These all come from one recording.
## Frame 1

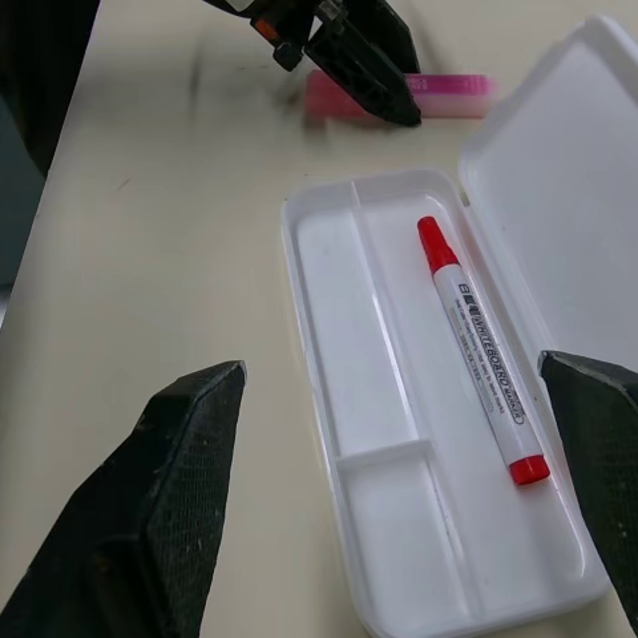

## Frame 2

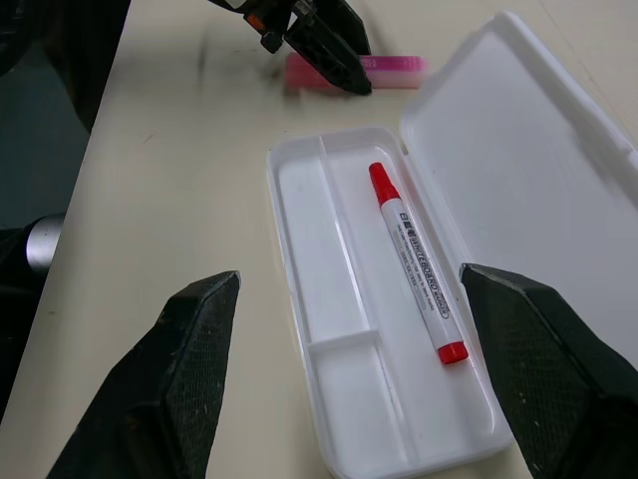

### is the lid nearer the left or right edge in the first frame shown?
right

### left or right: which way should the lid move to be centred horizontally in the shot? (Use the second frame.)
left

